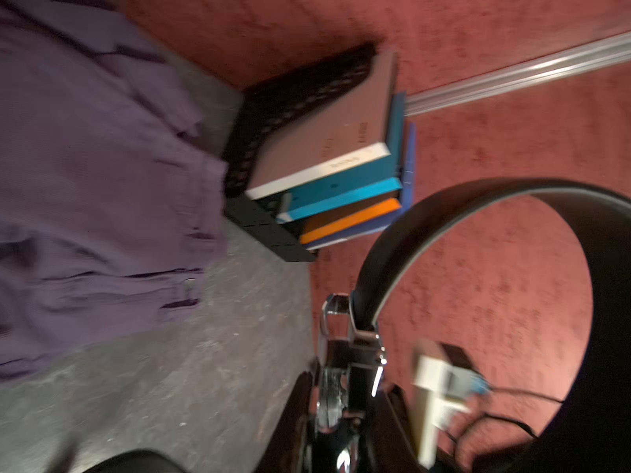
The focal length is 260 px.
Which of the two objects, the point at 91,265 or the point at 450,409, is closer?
the point at 450,409

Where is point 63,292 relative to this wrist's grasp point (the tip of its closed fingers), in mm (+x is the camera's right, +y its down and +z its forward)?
(-224, -5, 153)

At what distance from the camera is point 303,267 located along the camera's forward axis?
2.351 feet

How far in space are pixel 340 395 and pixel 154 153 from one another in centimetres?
34.2

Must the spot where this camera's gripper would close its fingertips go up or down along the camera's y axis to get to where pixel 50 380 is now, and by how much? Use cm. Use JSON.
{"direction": "down", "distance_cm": 8.5}

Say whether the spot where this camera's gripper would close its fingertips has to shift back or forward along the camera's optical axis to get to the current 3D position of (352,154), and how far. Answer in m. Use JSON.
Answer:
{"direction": "forward", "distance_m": 0.223}

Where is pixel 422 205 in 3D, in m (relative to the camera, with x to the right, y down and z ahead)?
(0.036, -0.009, 0.085)

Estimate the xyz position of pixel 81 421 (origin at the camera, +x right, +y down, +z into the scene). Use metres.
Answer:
(-0.250, 0.186, 0.309)

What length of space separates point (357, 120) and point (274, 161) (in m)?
0.143

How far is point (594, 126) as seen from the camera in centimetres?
47.3

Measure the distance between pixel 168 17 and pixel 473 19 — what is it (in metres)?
0.440

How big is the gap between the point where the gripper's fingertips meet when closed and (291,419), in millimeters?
29

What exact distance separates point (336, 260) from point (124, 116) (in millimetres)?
555

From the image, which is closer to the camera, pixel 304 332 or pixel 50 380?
pixel 50 380

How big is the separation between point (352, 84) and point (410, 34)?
12.5cm

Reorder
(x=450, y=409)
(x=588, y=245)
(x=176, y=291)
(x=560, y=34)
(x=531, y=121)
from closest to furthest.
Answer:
(x=588, y=245) < (x=450, y=409) < (x=176, y=291) < (x=560, y=34) < (x=531, y=121)

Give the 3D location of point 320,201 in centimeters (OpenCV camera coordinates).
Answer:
(1.0, -5.5, 44.8)

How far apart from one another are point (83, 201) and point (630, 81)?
2.820 ft

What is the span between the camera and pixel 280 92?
0.502 metres

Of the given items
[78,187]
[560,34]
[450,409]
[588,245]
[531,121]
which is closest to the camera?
[588,245]

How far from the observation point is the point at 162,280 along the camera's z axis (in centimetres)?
34.3

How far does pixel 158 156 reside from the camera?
1.079 feet

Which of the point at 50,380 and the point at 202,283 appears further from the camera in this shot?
the point at 202,283

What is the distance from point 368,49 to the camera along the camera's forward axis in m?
0.428

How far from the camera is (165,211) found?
32.9 centimetres

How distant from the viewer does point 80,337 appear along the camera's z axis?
279 millimetres

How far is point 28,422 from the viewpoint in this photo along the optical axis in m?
0.277
